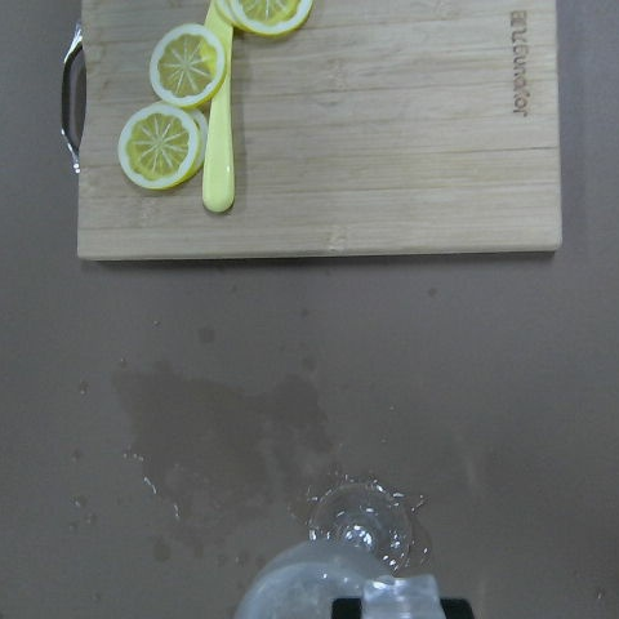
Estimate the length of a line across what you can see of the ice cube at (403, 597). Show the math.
True size: about 2.0 cm
Edges: (363, 597), (439, 597)
Apparent size = 439 - 363 = 76 px
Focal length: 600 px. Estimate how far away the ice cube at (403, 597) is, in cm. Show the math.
Distance = focal length * true size / apparent size = 600 * 2.0 / 76 = 15.8 cm
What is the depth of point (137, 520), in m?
0.422
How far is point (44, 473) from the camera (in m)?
0.434
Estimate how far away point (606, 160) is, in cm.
39.0
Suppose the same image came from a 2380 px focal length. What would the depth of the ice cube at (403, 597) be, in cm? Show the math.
Distance = focal length * true size / apparent size = 2380 * 2.0 / 76 = 62.6 cm
